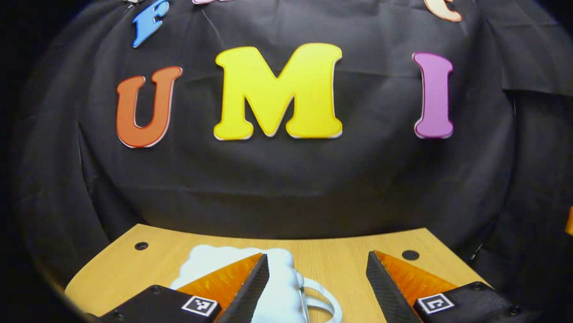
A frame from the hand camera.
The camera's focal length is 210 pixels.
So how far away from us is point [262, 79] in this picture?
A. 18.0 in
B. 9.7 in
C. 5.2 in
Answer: A
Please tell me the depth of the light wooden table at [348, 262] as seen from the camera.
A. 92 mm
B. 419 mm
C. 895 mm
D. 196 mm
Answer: B
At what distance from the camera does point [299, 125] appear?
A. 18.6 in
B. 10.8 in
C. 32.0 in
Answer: A
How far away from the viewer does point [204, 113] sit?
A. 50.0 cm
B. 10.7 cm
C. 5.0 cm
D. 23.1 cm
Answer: A
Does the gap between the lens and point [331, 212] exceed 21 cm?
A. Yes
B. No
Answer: A
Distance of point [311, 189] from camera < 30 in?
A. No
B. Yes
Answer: B
